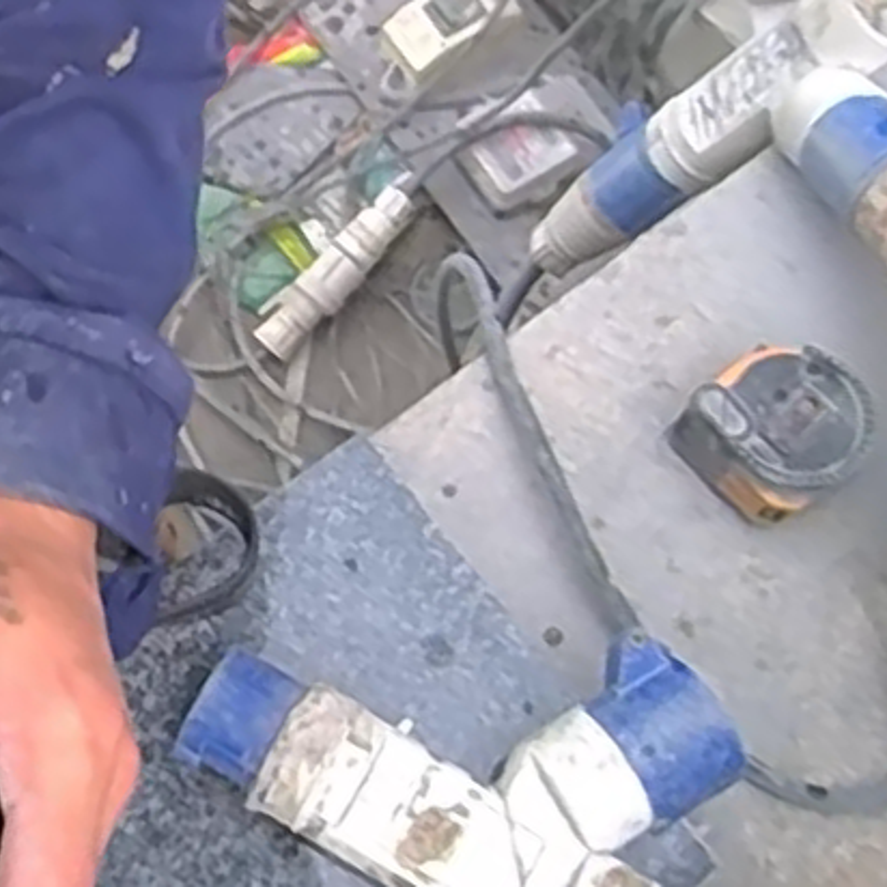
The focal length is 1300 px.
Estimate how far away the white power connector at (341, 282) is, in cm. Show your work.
Endpoints: (410, 196), (264, 347)
Physical span ≈ 22.2 cm
Span in pixels = √((410 − 264)² + (347 − 196)²) = 210 px
Depth = focal length × physical span / span in pixels = 1300 × 22.2 / 210 = 137.4 cm
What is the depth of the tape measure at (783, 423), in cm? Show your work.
Endpoints: (843, 364), (715, 494)
Physical span ≈ 7.9 cm
Span in pixels = √((843 − 715)² + (494 − 364)²) = 182 px
Depth = focal length × physical span / span in pixels = 1300 × 7.9 / 182 = 56.4 cm
